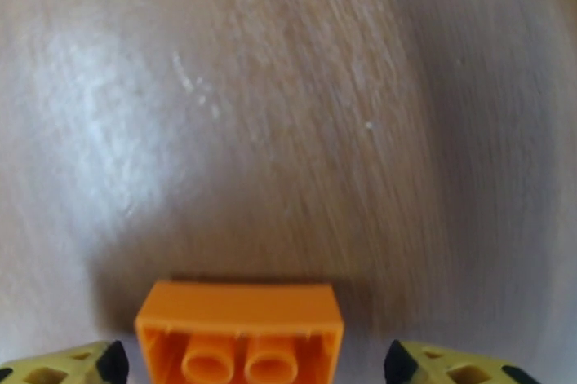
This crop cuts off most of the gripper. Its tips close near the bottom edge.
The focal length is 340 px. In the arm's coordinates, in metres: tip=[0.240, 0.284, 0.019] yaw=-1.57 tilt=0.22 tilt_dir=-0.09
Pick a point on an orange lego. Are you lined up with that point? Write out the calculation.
Orange lego: at (225, 346)
Where the gripper would land: (272, 362)
Gap right in the image ≈ -0.012 m
Gap up in the image ≈ 0.014 m
Image right, in the arm's axes = (cos(yaw), sin(yaw)) = (cos(-1.57), sin(-1.57)) = (0.001, -1.000)
Image up, in the arm's axes = (-sin(yaw), cos(yaw)) = (1.000, 0.001)
Move = gap right * image right + gap up * image up = -0.012 * (0.001, -1.000) + 0.014 * (1.000, 0.001) = (0.014, 0.012) m
Target = tip + move = (0.240, 0.284) + (0.014, 0.012) = (0.254, 0.296) m
Length of the move = sqrt(0.014^2 + 0.012^2) = 0.018 m
Lined up (within 0.02 m)? 0.018 < 0.02, so yes
